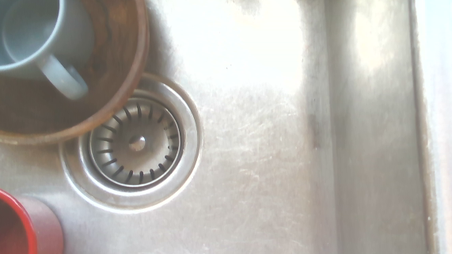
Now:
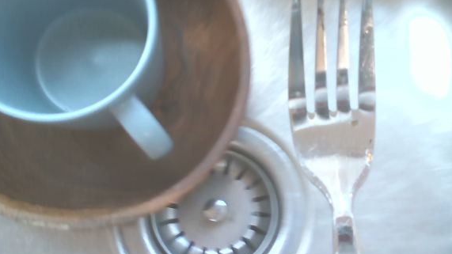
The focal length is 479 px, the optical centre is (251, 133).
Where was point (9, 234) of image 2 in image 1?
out of view
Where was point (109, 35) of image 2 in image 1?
[50, 8]
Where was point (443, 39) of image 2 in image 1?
[300, 14]
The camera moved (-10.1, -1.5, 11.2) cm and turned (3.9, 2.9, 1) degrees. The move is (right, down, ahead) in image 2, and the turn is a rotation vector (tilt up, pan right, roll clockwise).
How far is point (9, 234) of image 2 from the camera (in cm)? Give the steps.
Match in image 1: out of view, so can't triangulate
Depth ≈ 26.8 cm
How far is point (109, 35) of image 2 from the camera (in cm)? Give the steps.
Match in image 1: (50, 8)
Lens distortion: small
Corrected for the turn = (50, 8) rotated by (-3.9, -2.9, -1) degrees = (22, 44)
Parallax in x = 22 − 109 = -87 px
Pixels from centre = 22 − 251 = -229 px
Depth = (focal length × move right − pixels from centre × move ahead) / parallax = (479 × (-10.1) − (-229) × 11.2) / (-87) = (-4837.9 − (-2564.8)) / (-87) = -2273.1 / (-87) = 26.1 cm
